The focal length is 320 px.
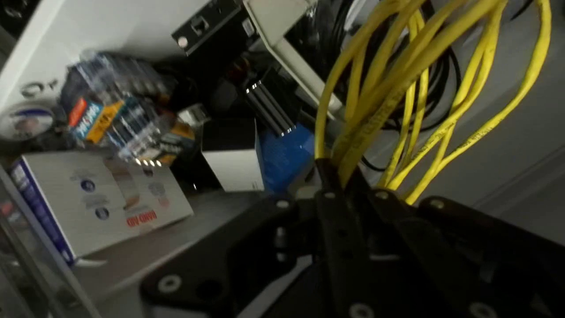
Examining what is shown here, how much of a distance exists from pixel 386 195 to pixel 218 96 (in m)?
0.322

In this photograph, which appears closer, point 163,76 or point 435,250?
point 435,250

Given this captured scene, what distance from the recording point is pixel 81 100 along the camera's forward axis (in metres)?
0.285

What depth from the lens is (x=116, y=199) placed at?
324 mm

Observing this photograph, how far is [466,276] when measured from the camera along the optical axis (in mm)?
79

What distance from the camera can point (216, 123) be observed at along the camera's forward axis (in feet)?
1.281

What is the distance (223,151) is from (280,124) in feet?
0.304

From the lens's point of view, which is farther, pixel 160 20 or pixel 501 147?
pixel 501 147

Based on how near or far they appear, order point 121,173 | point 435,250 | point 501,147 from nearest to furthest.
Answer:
point 435,250 → point 121,173 → point 501,147

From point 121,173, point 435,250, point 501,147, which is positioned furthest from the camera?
point 501,147

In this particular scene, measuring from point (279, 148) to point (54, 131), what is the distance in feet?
0.947

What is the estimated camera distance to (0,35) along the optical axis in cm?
31.6

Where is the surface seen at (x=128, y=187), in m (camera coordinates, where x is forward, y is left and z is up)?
(0.340, 0.166, -0.033)

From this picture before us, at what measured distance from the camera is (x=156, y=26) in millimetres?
318

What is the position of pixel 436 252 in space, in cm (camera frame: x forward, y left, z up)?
(8.8, -4.1, -2.6)

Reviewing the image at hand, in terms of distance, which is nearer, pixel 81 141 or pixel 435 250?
pixel 435 250

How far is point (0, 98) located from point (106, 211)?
0.433 ft

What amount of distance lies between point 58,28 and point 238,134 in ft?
0.636

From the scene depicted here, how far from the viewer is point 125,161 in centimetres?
35.2

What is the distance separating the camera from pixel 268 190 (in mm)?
537

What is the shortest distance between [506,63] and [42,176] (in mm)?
597

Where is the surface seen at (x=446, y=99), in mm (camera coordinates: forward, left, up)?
(521, -261, 91)

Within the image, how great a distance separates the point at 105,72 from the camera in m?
0.286
